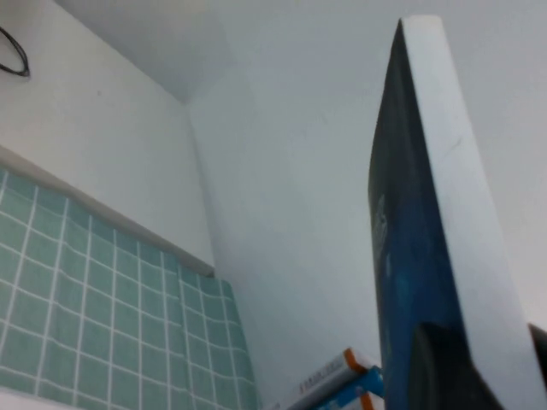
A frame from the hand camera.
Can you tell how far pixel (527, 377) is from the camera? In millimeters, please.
94 millimeters

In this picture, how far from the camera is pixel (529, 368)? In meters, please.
0.095 meters

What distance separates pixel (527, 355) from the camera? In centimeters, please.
9.6 centimeters

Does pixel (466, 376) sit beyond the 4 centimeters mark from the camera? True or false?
true

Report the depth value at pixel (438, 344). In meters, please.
0.098 meters

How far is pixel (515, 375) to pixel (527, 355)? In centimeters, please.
0.5 centimeters

